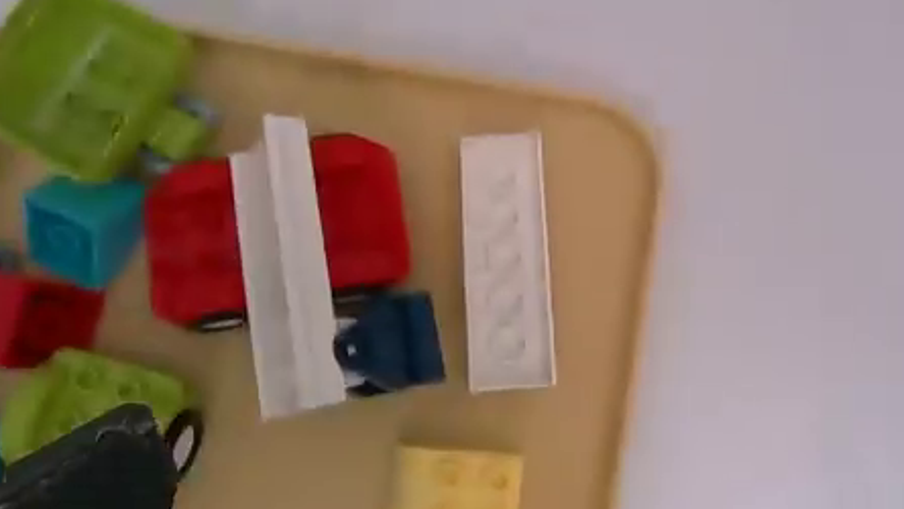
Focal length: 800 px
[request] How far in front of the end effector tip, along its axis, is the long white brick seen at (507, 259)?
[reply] 18.5 cm
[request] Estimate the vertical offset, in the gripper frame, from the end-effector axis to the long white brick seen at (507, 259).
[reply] 9.3 cm down
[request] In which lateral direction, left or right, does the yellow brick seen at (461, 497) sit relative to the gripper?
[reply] left
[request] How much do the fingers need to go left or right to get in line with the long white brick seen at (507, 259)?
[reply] 1.5 cm to the left
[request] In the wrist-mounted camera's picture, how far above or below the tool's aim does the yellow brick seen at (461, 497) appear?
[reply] 15.0 cm down
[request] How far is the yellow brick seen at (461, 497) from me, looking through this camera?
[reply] 27.2 cm
